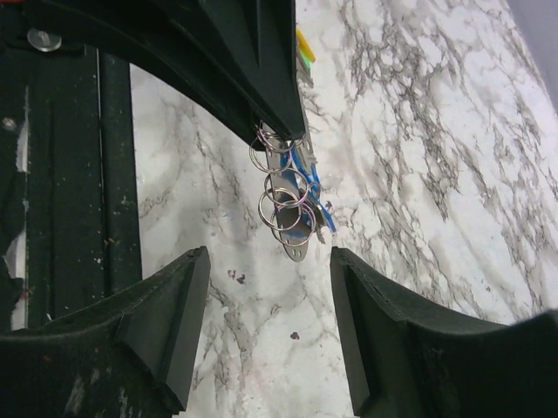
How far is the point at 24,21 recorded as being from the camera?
34.9 cm

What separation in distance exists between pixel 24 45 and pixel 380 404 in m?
0.440

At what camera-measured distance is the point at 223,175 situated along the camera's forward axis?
373mm

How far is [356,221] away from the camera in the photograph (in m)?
0.409

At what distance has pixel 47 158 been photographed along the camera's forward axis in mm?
321

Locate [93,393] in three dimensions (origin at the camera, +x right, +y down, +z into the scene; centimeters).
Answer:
(-3.5, 3.3, 6.2)

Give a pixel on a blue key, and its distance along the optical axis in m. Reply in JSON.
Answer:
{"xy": [312, 192], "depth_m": 0.186}

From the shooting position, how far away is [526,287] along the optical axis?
465 mm

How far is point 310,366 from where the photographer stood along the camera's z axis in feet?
1.122

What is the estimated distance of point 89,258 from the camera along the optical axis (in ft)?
1.017

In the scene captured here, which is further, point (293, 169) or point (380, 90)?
point (380, 90)

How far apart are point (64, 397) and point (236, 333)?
0.286 metres

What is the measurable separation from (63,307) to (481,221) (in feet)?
1.666

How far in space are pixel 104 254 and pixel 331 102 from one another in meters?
0.326

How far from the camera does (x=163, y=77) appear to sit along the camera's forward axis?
0.164 m

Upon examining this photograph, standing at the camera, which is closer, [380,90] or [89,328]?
[89,328]

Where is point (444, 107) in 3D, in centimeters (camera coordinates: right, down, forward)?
(24.9, -15.9, 51.9)

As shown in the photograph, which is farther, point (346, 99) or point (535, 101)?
point (535, 101)
